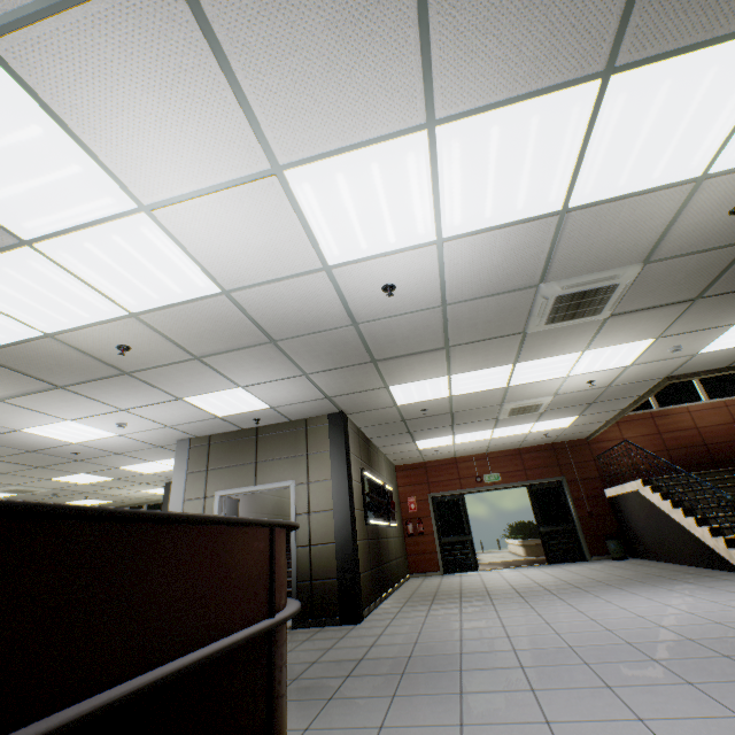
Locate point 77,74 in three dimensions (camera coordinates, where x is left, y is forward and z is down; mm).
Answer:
(1444, 1830, -1461)

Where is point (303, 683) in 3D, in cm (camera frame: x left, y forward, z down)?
(56, 322, 277)

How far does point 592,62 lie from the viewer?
6.61 ft

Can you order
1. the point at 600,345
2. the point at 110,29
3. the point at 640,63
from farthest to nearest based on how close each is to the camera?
the point at 600,345
the point at 640,63
the point at 110,29

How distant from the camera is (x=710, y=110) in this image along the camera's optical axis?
2330mm

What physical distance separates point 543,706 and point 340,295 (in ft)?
11.4

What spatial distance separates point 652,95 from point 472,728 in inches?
155

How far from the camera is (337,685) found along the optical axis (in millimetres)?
3104

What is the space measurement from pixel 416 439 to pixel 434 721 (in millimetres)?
7065

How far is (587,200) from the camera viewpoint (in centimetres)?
288

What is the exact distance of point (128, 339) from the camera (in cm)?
398

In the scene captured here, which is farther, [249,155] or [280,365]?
[280,365]

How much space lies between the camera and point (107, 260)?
294 centimetres

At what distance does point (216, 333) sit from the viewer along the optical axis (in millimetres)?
4051

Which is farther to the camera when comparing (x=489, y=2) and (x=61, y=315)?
(x=61, y=315)

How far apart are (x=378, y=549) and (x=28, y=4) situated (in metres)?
8.25

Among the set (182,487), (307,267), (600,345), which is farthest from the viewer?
(182,487)

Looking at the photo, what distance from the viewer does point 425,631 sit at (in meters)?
4.55

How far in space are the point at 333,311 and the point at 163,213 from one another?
1.76 m

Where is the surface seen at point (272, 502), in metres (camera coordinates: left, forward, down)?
(2.64, 10.26, 3.77)

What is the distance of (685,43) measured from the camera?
6.48 feet

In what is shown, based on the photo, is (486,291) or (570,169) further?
(486,291)

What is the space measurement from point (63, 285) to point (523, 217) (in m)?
3.90
